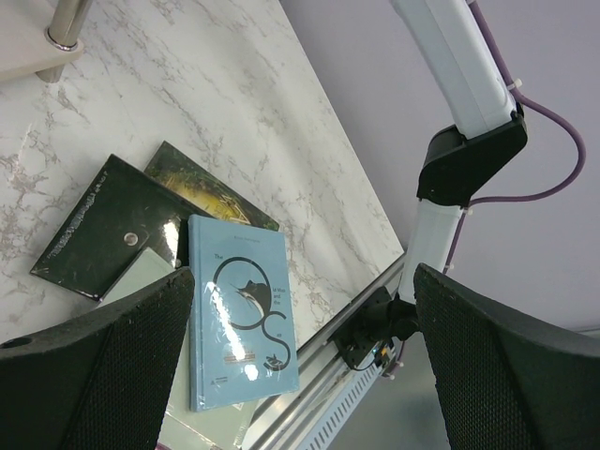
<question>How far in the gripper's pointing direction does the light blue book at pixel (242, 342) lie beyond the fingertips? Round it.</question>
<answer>9cm.</answer>
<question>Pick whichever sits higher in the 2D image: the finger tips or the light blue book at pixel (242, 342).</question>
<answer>The finger tips.</answer>
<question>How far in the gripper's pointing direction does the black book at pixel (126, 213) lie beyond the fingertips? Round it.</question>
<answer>19cm.</answer>
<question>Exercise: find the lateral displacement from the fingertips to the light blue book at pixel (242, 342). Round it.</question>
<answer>7cm left.</answer>
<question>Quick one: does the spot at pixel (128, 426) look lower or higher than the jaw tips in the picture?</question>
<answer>Lower.</answer>
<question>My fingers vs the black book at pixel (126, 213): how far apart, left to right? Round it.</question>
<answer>20cm left.</answer>
